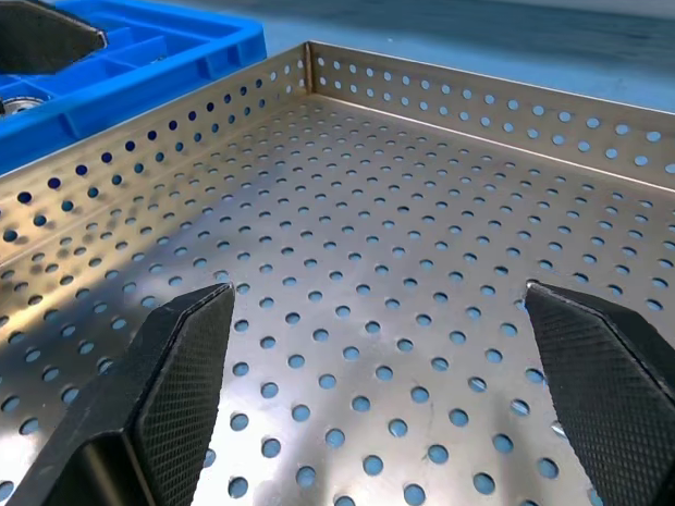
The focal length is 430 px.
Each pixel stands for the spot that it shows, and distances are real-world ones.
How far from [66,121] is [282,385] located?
0.179 m

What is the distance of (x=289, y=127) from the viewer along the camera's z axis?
0.305 m

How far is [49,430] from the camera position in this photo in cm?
14.6

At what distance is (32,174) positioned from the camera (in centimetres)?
21.0

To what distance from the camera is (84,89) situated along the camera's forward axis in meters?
0.227

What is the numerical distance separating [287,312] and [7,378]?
11.3 centimetres

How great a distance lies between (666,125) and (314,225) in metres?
0.192

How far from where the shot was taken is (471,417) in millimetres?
144

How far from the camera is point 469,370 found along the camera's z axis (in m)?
0.157

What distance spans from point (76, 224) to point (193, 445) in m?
0.209

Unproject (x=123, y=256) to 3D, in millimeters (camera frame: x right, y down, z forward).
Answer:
(-108, 2, 213)

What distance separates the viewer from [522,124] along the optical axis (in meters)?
0.265

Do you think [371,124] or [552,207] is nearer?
[552,207]

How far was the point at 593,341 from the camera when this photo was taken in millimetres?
76

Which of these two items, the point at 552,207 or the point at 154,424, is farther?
the point at 552,207

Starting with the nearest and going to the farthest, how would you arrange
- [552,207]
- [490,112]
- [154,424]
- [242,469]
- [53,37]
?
[154,424], [242,469], [53,37], [552,207], [490,112]

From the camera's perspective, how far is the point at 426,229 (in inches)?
8.51

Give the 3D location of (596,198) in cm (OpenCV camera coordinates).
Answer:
(13.8, -2.9, 22.9)

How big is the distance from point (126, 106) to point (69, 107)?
0.033m

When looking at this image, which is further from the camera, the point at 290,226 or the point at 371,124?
the point at 371,124

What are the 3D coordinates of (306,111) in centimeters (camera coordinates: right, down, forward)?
(-2.4, -10.7, 32.2)

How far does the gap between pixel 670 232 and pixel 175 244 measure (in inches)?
9.63

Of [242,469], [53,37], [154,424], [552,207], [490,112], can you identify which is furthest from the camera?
[490,112]
